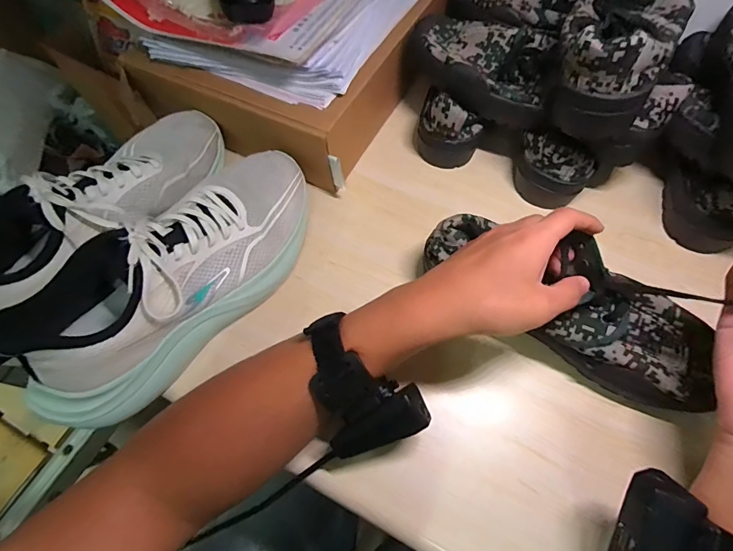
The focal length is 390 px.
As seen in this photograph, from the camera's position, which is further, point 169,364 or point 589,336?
point 169,364

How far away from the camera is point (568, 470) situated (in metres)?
0.307

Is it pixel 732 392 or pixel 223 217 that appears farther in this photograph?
pixel 223 217

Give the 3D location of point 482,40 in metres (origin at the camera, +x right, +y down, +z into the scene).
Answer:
(0.123, -0.250, 0.402)

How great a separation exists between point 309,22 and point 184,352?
0.334 meters

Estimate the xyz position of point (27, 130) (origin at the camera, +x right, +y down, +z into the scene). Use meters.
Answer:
(-0.670, -0.290, 0.813)

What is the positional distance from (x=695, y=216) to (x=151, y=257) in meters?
0.489

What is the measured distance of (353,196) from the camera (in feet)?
1.441

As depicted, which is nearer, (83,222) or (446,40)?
(83,222)

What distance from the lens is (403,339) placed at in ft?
0.845

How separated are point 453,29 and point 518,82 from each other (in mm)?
95

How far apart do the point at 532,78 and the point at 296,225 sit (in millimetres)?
280

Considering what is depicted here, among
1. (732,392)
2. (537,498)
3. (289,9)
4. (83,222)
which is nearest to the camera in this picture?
(732,392)

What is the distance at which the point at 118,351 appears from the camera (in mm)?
296

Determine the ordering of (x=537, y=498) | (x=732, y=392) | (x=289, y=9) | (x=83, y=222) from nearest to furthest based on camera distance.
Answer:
(x=732, y=392)
(x=537, y=498)
(x=83, y=222)
(x=289, y=9)

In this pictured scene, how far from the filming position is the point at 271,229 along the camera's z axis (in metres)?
0.369

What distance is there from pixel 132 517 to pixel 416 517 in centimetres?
18.6

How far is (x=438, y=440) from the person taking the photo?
12.57 inches

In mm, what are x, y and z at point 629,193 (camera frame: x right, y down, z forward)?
(293, -92, 418)

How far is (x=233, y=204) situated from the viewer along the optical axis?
0.365 m

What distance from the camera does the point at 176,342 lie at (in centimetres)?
33.2

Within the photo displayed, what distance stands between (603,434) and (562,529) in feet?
0.261

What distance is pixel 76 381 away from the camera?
0.292 m
